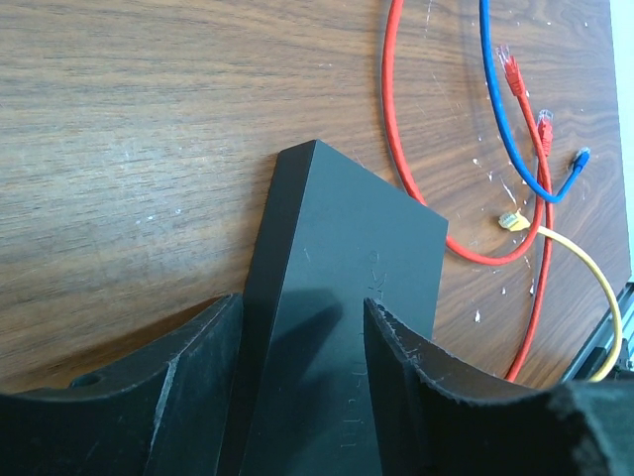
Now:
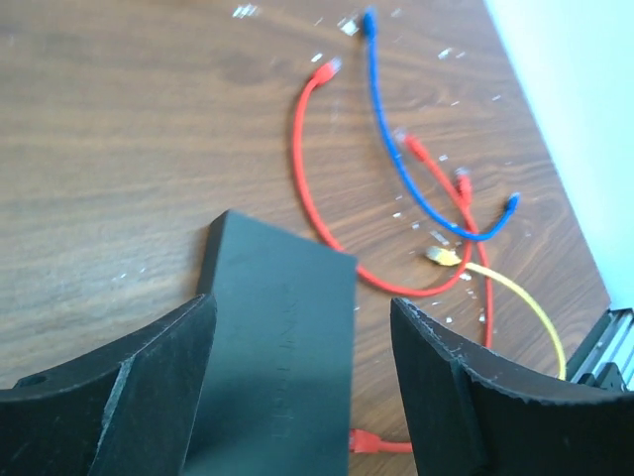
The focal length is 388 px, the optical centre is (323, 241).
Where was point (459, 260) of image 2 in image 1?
[528, 224]
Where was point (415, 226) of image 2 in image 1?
[490, 177]
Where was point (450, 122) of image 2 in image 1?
[540, 47]
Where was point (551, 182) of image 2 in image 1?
[612, 139]
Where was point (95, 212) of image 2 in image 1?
[111, 113]
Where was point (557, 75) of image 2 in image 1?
out of view
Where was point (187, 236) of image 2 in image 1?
[241, 165]
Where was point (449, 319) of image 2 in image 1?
[504, 290]
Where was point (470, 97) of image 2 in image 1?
[563, 18]
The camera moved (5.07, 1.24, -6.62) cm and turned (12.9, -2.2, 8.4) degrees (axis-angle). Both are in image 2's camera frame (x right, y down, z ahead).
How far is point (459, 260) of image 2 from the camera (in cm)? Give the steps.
Same point in image 1: (528, 224)
Lens distortion: small
With the camera's turn undone = (528, 224) rotated by (-12.9, 2.2, -8.4) degrees = (551, 280)
Parallax in x = 551 - 459 = 92 px
Pixels from centre = 551 - 323 = 228 px
Depth = (focal length × move right - pixels from centre × move ahead) / parallax = (388 × 5.07 - 228 × (-6.62)) / 92 = (1967.16 - (-1509.36)) / 92 = 3476.52 / 92 = 37.8 cm
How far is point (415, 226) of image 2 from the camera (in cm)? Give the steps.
Same point in image 1: (490, 177)
Lens distortion: small
With the camera's turn undone = (490, 177) rotated by (-12.9, 2.2, -8.4) degrees = (500, 240)
Parallax in x = 500 - 415 = 85 px
Pixels from centre = 500 - 323 = 177 px
Depth = (focal length × move right - pixels from centre × move ahead) / parallax = (388 × 5.07 - 177 × (-6.62)) / 85 = (1967.16 - (-1171.74)) / 85 = 3138.9 / 85 = 36.9 cm
